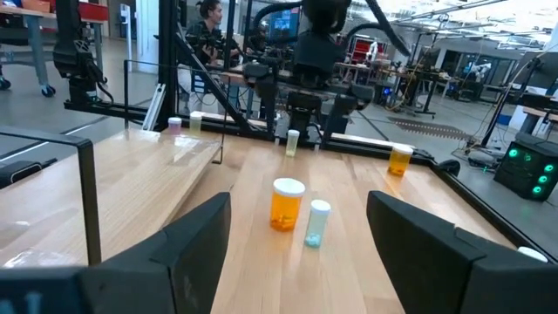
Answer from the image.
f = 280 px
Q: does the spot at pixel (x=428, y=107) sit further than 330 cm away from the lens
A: Yes.
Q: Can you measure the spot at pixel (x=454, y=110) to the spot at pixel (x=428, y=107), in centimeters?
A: About 40.1 cm.
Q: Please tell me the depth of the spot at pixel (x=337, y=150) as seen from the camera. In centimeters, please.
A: About 78.1 cm.
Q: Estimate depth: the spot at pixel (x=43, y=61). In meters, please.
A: About 3.403 m.
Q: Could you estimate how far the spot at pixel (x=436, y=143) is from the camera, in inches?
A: About 162.9 in.
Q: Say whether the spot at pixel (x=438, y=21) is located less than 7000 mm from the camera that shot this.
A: Yes.
